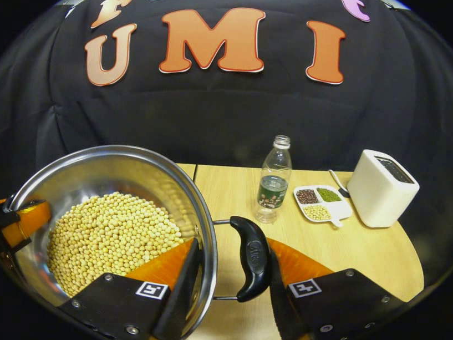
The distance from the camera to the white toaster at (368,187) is 36 centimetres.
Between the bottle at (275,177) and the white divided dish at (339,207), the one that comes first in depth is the bottle.
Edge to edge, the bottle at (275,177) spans 6 centimetres.
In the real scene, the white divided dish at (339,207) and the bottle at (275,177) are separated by 26 centimetres, point to point.
